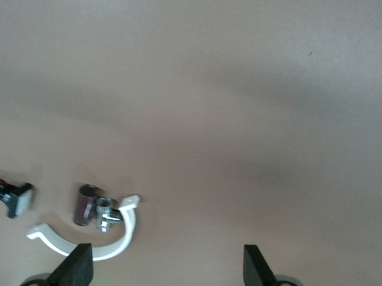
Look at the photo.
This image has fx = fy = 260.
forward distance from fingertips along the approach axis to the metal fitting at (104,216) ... 231 millimeters.
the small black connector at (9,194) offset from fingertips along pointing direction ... 217 millimeters.
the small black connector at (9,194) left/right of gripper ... Left.
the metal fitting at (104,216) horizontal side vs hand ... Left.
